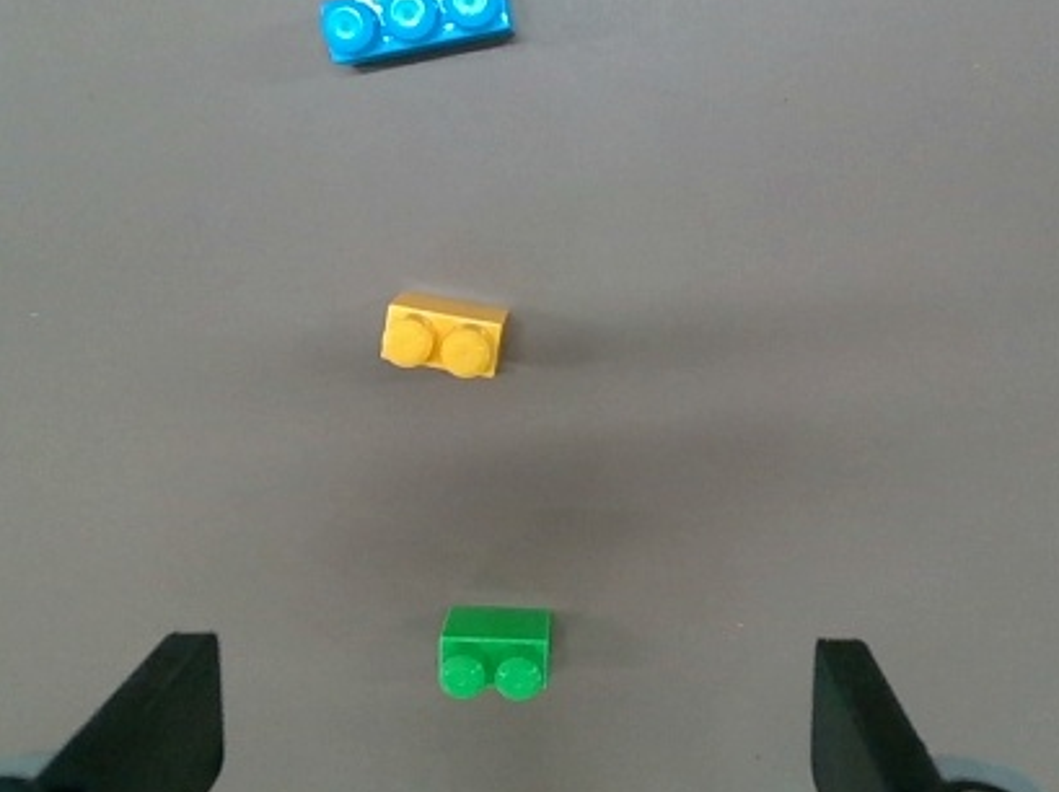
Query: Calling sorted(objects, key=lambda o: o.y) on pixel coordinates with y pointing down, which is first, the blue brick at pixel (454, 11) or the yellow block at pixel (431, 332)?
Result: The blue brick
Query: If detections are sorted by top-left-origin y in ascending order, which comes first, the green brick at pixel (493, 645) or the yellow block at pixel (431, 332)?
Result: The yellow block
